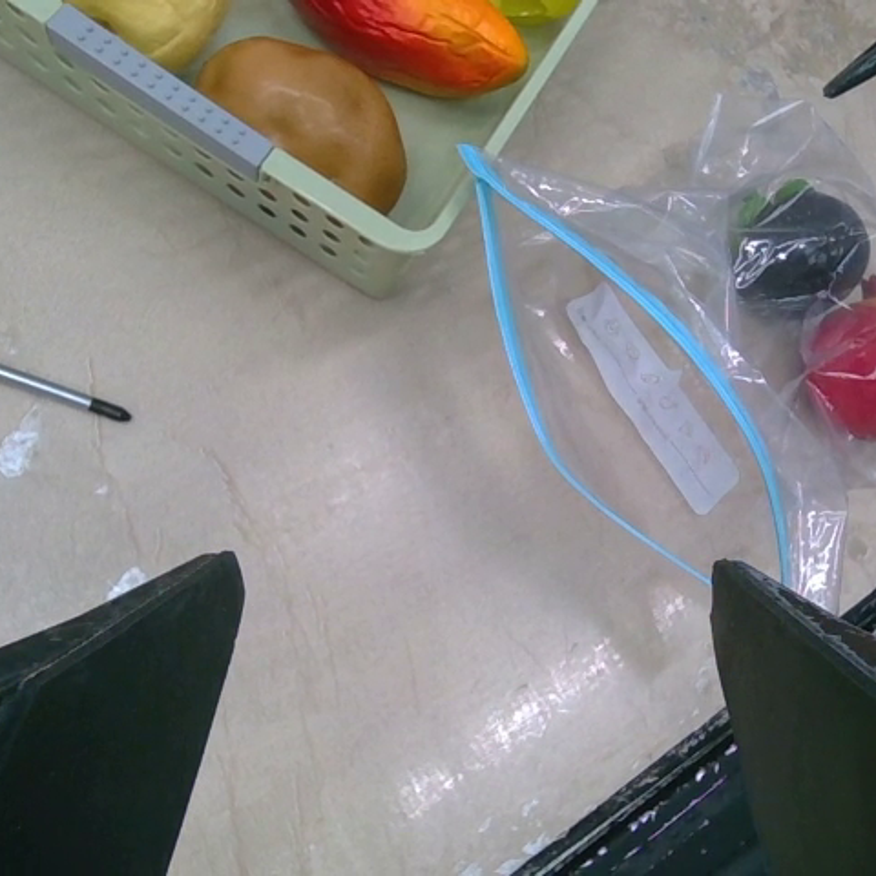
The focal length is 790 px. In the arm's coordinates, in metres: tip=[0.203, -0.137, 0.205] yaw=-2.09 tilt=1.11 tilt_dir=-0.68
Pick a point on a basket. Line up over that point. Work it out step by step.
Basket: pixel (48, 37)
Where the gripper would land: (347, 606)
Offset right in the image ≈ -0.120 m
Offset up in the image ≈ 0.181 m
Image right, in the arm's axes = (cos(yaw), sin(yaw)) = (cos(-2.09), sin(-2.09)) = (-0.496, -0.868)
Image up, in the arm's axes = (-sin(yaw), cos(yaw)) = (0.868, -0.496)
Move = offset right × image right + offset up × image up = -0.120 × (-0.496, -0.868) + 0.181 × (0.868, -0.496) = (0.217, 0.014) m
Goal = tip + move = (0.203, -0.137) + (0.217, 0.014) = (0.420, -0.123) m
Distance to move = √(0.217² + 0.014²) = 0.217 m
Lined up already (within 0.02 m)? 0.217 ≥ 0.02, so no
